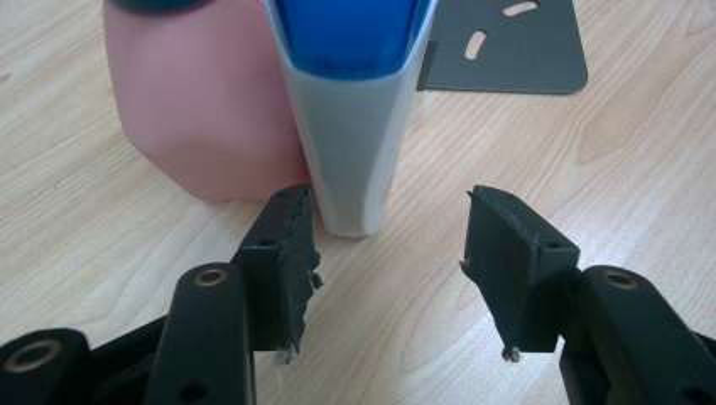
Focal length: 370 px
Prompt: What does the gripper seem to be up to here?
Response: Possibly reaching to grasp a container

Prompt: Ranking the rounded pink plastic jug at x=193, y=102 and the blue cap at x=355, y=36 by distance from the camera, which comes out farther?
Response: the rounded pink plastic jug

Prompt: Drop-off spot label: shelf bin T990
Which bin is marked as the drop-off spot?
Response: Shelf bin T990

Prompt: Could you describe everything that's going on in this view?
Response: Two black gripper fingers with worn, ragged pads reach in from the bottom over a light wood-grain surface. Beyond them are a rounded pink container with a dark teal top and a tapered white container with a bright blue top. A flat dark grey plate with slots lies at the upper right.

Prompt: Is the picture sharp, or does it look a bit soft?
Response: It looks a little soft and grainy, though the main shapes are still clear.

